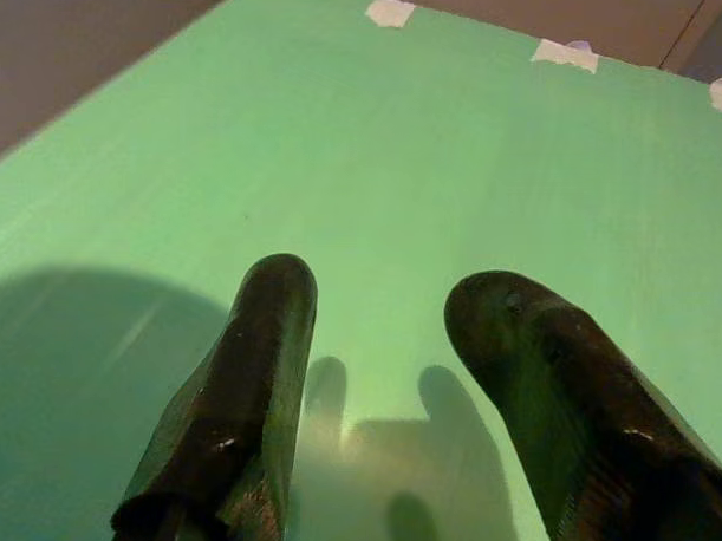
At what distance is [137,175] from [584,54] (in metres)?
0.286

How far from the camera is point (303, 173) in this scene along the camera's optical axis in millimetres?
219

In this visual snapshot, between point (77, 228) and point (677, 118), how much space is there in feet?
1.038

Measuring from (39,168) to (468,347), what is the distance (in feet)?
0.682

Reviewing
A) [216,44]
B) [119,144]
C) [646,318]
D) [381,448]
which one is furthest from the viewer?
[216,44]

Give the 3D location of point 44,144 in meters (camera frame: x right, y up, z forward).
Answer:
(-0.148, 0.059, 0.220)

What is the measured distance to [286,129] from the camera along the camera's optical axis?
23.9 cm

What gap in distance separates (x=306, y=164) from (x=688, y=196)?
184mm

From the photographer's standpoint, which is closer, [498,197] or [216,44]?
[498,197]

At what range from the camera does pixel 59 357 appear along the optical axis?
15.5cm

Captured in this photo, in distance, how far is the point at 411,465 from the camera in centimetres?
14.1

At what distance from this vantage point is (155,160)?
0.218m

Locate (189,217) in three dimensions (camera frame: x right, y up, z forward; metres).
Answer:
(-0.071, 0.022, 0.198)

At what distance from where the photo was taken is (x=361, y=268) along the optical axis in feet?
0.611

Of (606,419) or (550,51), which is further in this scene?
(550,51)

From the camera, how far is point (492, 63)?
298mm

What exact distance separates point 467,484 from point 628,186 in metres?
0.170

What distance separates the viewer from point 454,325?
4.04 inches

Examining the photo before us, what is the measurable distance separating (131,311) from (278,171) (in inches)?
3.52

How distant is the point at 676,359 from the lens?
17.2cm

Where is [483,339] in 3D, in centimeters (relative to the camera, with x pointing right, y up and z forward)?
(2.4, -1.3, 9.2)

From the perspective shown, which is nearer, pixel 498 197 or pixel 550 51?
pixel 498 197

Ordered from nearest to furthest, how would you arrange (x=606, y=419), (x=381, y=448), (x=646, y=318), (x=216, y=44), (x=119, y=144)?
(x=606, y=419) → (x=381, y=448) → (x=646, y=318) → (x=119, y=144) → (x=216, y=44)
